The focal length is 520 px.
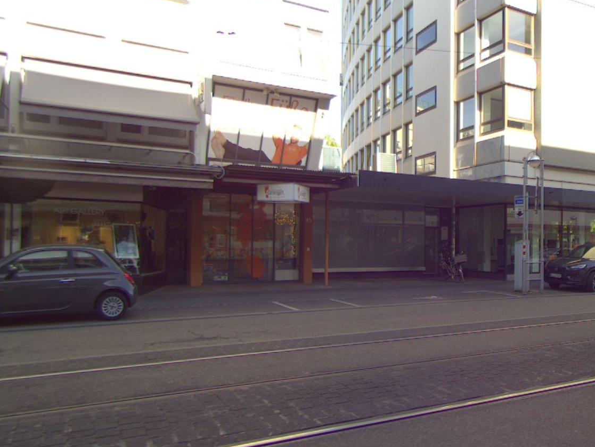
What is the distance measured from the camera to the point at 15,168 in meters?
13.2

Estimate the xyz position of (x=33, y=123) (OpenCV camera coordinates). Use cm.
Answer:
(-687, -253, 1516)

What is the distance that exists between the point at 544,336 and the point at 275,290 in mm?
10023

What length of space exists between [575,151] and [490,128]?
4.36 metres

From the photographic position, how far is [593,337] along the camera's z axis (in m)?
7.11

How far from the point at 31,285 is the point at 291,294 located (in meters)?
6.43

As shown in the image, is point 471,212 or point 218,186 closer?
point 218,186

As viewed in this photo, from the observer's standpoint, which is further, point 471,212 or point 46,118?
point 471,212

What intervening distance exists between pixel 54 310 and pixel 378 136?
25.0 m

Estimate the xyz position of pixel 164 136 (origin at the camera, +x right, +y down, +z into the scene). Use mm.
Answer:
(-3855, -2450, 16364)

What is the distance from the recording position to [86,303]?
11282 millimetres

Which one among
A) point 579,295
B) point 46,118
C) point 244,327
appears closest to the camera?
point 244,327

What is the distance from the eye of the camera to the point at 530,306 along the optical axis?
11598 millimetres

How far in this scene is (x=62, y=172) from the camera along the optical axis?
44.6 ft

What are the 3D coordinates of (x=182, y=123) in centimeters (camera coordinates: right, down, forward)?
(-308, -264, 1516)

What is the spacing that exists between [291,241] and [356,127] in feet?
65.7

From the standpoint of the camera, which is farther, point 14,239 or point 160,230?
point 160,230

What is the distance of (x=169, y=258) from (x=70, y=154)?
577 cm

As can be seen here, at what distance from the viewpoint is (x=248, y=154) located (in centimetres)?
1857

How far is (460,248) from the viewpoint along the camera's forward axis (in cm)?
2458

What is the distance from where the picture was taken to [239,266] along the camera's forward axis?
21633mm

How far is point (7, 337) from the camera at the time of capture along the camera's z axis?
9.34 meters

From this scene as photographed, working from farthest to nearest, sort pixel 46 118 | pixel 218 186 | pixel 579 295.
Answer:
pixel 218 186 > pixel 46 118 > pixel 579 295
